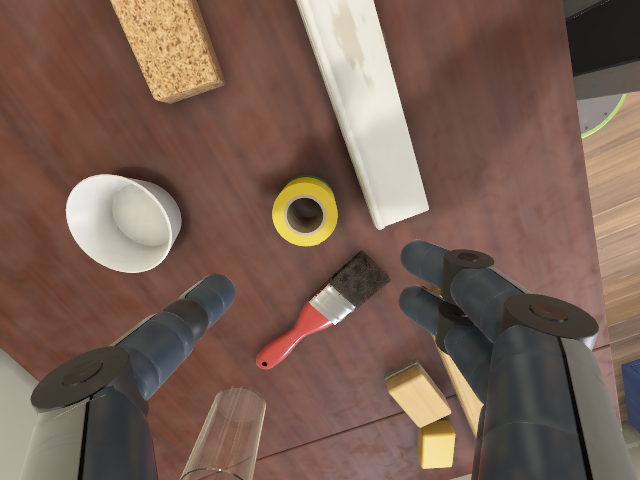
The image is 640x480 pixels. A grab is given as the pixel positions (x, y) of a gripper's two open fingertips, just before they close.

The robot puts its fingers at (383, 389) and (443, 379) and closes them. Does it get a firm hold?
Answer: Yes

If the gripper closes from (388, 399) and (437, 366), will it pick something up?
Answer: Yes

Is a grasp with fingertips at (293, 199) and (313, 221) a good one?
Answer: No

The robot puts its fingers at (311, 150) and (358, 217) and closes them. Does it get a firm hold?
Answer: No

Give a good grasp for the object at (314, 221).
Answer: [[266, 199], [345, 216]]

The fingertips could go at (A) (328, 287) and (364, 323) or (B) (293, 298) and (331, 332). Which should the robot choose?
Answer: B

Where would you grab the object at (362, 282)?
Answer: [[295, 301], [330, 330]]

